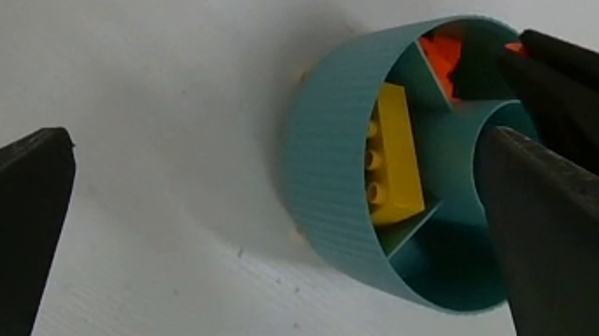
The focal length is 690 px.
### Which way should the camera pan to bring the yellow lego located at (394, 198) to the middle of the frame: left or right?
Right.

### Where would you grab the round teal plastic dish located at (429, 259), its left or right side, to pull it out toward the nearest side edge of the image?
Right.

